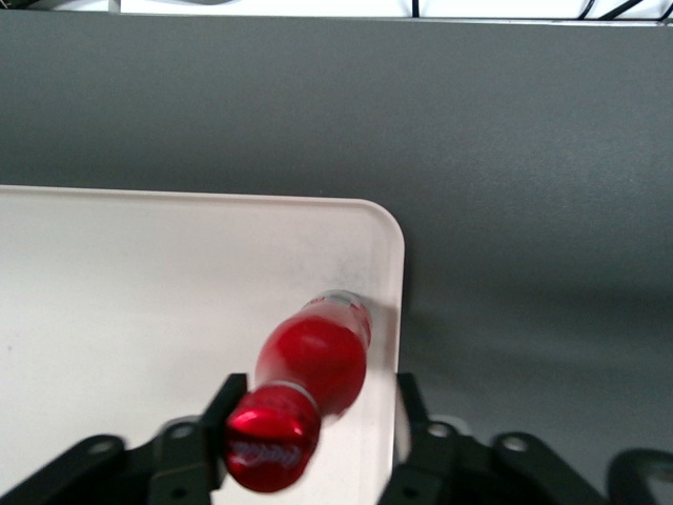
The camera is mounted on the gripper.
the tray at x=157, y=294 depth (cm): 30.8
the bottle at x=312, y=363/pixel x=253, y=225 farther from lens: pixel x=253, y=225
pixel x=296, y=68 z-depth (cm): 29.5
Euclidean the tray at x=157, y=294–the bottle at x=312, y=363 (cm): 19.1
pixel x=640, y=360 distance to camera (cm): 28.2
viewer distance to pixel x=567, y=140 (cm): 28.2
